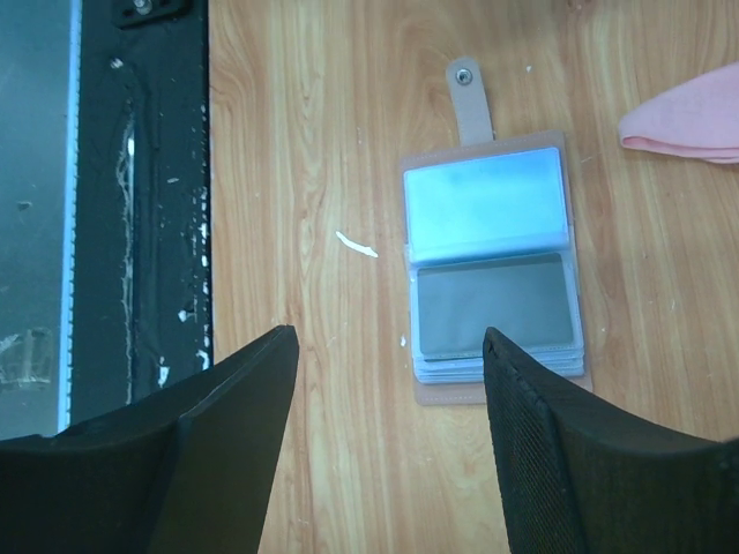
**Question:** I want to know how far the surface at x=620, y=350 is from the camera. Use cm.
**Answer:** ~27.4 centimeters

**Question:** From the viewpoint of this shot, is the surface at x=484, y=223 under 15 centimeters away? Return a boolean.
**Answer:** false

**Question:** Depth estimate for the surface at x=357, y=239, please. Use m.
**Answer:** ~0.335 meters

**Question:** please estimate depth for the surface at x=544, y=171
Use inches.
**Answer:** ~11.3 inches

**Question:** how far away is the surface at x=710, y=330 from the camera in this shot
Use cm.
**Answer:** ~26.1 centimeters

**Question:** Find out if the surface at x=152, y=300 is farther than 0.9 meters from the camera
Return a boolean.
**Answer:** false

